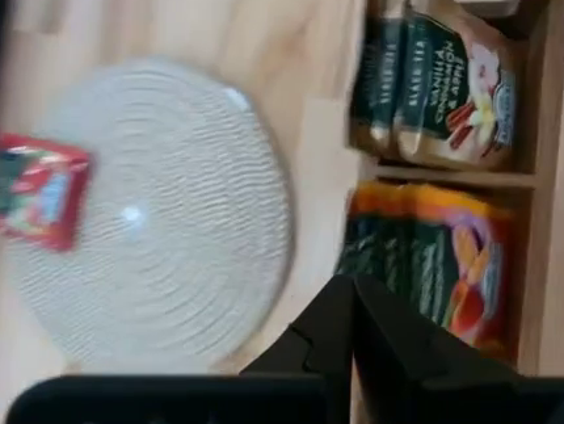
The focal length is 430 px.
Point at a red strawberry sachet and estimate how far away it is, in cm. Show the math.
Pixel: (37, 172)
Edges: (21, 238), (44, 141)
Size in the image = √((44 - 21)² + (238 - 141)²) = 100 px
Actual size ≈ 6.5 cm
Distance from the camera = focal length × actual size / size in the image = 430 × 6.5 / 100 = 27.9 cm
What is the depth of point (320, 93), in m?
0.239
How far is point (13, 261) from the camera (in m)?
0.281
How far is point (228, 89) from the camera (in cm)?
24.3
